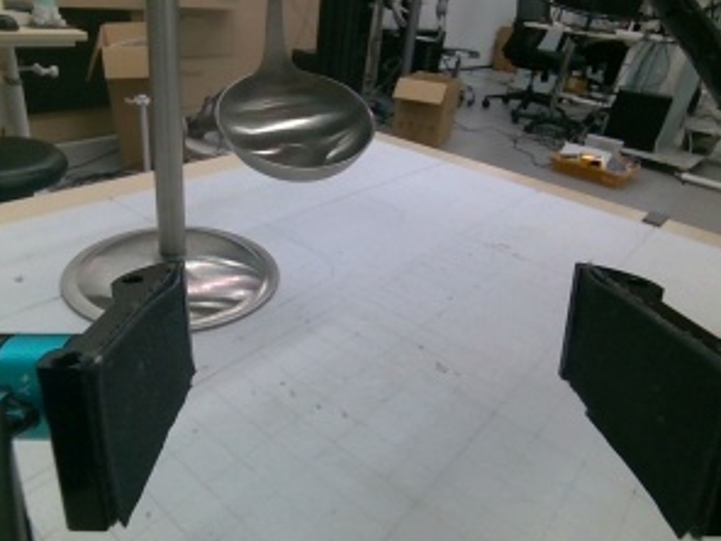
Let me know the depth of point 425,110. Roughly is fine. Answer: Approximately 120 in.
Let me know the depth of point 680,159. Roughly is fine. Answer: Approximately 125 in.
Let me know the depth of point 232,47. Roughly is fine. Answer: Approximately 114 in.
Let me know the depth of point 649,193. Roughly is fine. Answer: Approximately 109 in.
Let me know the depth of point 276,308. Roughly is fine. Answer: Approximately 14 in.
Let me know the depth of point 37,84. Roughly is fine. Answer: Approximately 79 in.
